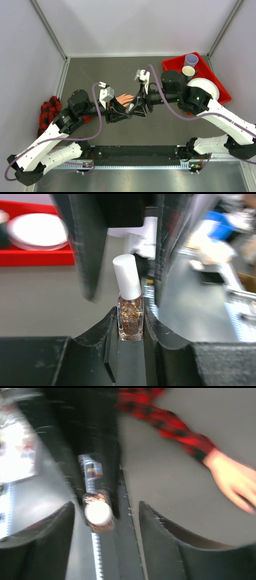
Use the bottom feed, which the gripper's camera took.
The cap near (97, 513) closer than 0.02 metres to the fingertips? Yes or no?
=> no
